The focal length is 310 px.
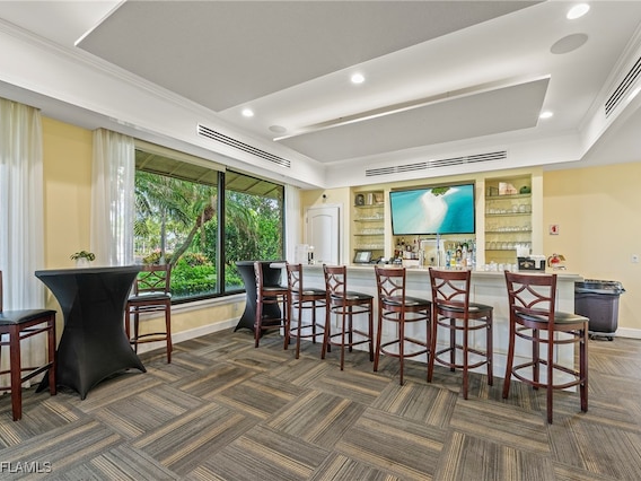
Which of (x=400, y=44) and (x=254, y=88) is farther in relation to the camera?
(x=254, y=88)

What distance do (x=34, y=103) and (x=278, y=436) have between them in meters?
3.45

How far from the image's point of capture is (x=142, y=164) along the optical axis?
13.0 feet

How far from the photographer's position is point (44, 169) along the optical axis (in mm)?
3117

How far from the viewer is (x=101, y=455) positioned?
195 centimetres

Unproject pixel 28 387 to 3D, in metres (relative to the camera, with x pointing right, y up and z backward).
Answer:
(-2.60, -1.32, -2.89)

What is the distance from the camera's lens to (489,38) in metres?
2.38

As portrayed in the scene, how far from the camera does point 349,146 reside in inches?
189

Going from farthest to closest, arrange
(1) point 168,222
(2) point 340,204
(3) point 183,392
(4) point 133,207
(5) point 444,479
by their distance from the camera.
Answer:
1. (2) point 340,204
2. (1) point 168,222
3. (4) point 133,207
4. (3) point 183,392
5. (5) point 444,479

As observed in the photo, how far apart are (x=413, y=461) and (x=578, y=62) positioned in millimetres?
3500

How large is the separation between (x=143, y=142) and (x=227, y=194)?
4.70ft

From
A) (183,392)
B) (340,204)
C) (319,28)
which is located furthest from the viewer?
(340,204)

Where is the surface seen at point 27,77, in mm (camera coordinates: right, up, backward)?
(-2335, 1305, -2585)

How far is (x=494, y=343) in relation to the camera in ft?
9.71

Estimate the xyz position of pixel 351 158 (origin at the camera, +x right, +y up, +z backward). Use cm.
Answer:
(57, 147, -551)

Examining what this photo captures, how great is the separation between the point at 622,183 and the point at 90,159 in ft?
23.2

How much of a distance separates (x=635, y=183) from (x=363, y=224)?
4246mm

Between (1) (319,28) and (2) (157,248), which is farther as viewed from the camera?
(2) (157,248)

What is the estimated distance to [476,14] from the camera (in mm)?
1990

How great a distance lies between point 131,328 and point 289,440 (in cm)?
270

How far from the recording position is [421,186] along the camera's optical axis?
210 inches

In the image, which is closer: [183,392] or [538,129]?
[183,392]

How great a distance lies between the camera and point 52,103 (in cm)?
283
